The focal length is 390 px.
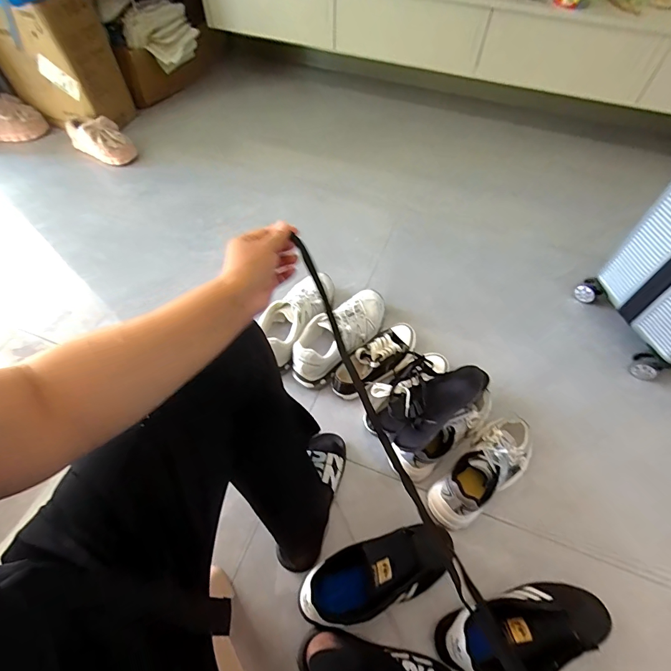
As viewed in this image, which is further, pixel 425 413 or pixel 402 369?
pixel 402 369

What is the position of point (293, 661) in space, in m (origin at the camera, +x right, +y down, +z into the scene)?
(-0.072, 0.555, 0.663)

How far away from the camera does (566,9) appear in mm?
1220

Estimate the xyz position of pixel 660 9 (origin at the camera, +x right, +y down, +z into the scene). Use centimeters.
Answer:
(100.1, -100.5, 120.2)

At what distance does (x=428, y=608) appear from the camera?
676mm

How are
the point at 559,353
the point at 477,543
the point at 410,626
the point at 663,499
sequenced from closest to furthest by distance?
1. the point at 410,626
2. the point at 477,543
3. the point at 663,499
4. the point at 559,353

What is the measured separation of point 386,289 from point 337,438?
0.500 meters

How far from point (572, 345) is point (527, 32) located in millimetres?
1068

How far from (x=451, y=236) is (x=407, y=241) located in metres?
0.165

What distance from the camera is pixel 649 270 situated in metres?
0.865

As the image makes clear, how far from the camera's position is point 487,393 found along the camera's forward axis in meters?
0.852

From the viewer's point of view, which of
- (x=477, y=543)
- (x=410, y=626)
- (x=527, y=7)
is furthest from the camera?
(x=527, y=7)

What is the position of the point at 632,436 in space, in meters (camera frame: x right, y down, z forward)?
(0.700, 0.237, 0.919)

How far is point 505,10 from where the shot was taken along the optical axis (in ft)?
4.048

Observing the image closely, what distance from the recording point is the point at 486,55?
1357 mm

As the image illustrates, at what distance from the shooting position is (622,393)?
96.6 centimetres

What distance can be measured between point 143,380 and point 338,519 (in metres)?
0.552

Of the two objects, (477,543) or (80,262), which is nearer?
(477,543)

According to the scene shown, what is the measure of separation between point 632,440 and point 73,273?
6.296ft

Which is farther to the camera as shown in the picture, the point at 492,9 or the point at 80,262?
the point at 80,262

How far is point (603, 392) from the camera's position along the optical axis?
0.976 m

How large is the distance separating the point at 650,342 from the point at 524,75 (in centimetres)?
114.3

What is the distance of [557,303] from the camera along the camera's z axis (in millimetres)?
1134
